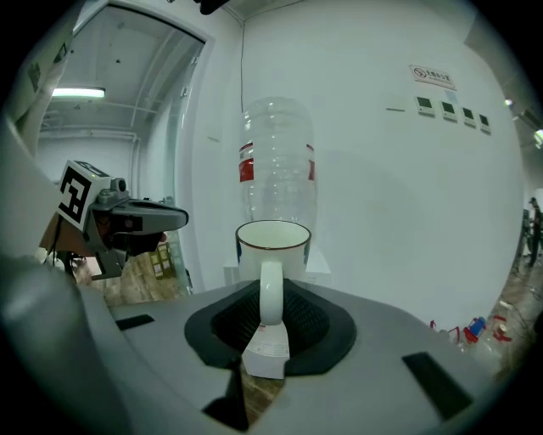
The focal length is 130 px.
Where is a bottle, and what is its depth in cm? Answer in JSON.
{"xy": [276, 161], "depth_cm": 30.8}
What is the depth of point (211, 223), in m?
0.793
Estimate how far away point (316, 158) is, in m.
0.513
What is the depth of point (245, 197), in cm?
36.0
